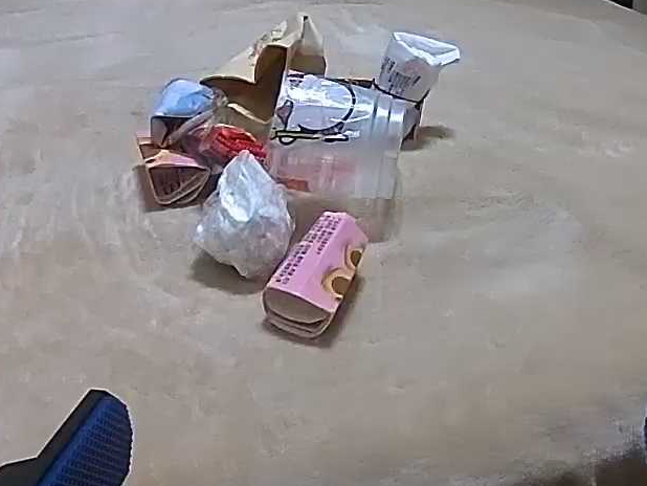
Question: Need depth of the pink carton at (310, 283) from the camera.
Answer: Roughly 30 centimetres

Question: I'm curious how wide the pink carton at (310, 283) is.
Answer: Roughly 3 centimetres

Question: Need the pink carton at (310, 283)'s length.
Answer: Roughly 7 centimetres

